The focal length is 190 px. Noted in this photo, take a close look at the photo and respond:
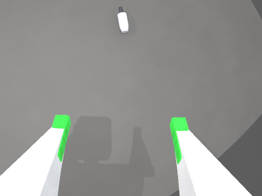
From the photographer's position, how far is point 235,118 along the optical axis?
0.884 ft

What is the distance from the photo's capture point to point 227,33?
11.01 inches

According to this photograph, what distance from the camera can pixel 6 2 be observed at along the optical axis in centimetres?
18.8

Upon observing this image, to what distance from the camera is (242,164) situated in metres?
1.435

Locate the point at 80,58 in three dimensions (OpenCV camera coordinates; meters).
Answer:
(-0.058, -0.045, 0.212)

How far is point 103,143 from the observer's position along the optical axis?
0.698 feet

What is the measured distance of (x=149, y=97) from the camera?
0.232 m

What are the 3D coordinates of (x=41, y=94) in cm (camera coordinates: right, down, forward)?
(-9.9, -0.2, 19.7)

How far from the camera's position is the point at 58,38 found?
20.6 centimetres

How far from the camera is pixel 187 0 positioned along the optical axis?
0.262 meters

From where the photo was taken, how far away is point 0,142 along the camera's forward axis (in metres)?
0.179

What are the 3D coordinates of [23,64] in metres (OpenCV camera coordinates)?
(-0.123, -0.036, 0.193)
